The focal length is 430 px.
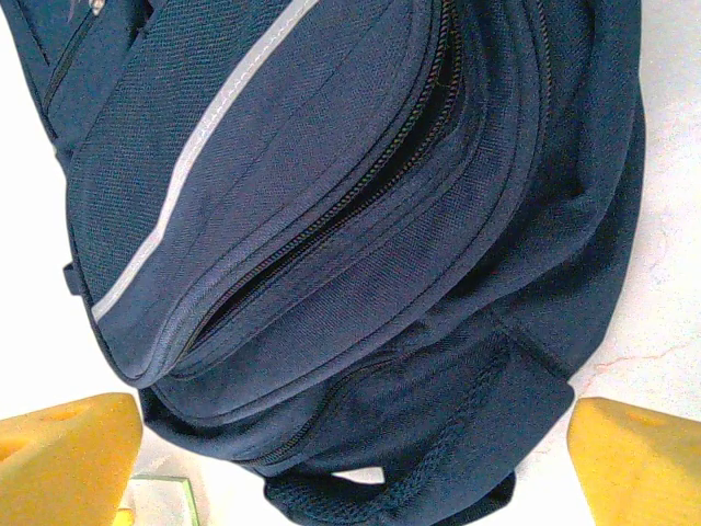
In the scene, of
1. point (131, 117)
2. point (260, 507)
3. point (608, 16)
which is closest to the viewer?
point (608, 16)

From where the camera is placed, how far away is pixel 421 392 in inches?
7.33

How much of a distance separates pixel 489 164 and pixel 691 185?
94 mm

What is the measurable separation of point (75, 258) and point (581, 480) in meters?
0.273

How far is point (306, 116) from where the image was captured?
142 mm

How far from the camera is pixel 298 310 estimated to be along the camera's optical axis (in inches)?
6.35

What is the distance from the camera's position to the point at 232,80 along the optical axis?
0.163 metres

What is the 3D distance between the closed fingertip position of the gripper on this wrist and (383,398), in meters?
0.107

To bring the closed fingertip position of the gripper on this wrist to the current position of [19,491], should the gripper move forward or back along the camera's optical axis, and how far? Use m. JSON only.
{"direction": "back", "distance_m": 0.031}

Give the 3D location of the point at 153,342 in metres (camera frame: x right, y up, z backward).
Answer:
(-0.088, -0.036, -0.193)

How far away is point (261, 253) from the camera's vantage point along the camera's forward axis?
0.156 m

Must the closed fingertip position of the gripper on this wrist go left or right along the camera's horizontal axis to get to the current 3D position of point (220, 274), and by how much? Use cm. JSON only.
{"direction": "left", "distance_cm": 5.0}

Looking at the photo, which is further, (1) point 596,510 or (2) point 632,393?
(2) point 632,393

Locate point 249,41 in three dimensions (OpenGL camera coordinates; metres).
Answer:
(-0.037, 0.082, -0.159)

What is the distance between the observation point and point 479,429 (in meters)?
0.154

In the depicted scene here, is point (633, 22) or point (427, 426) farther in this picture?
point (427, 426)

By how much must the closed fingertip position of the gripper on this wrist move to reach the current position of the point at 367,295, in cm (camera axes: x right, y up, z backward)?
(0.5, 2.3, -4.7)

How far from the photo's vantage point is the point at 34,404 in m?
0.472

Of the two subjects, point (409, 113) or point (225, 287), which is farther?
point (225, 287)

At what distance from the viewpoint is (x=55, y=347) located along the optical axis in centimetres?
43.9

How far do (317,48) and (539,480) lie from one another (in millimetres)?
199

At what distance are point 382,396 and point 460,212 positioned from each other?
10.5 centimetres

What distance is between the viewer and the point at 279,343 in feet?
0.539

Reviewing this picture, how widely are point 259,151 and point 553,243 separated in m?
0.103

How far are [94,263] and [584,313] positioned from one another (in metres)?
0.243

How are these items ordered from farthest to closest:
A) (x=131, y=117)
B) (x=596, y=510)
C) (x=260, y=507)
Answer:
(x=260, y=507), (x=131, y=117), (x=596, y=510)

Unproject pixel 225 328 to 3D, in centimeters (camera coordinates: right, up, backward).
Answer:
(-5.3, -2.8, -18.6)
